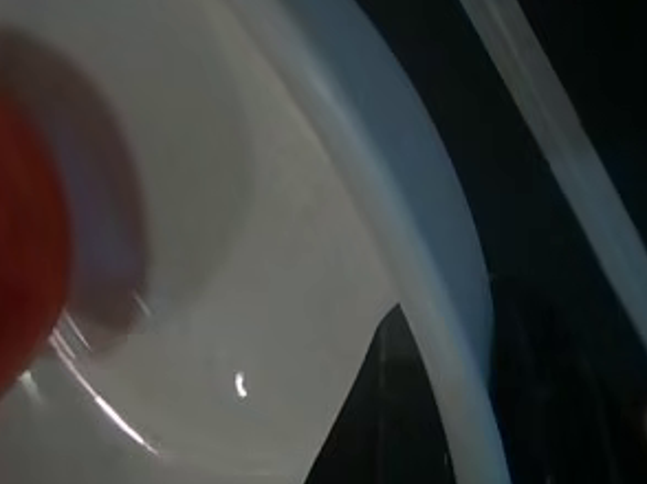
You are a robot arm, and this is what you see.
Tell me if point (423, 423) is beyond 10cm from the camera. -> No
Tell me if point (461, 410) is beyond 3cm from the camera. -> Yes
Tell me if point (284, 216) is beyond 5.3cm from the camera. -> Yes
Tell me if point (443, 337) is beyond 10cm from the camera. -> No
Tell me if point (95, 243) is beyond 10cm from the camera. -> Yes
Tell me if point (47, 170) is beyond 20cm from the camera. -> No
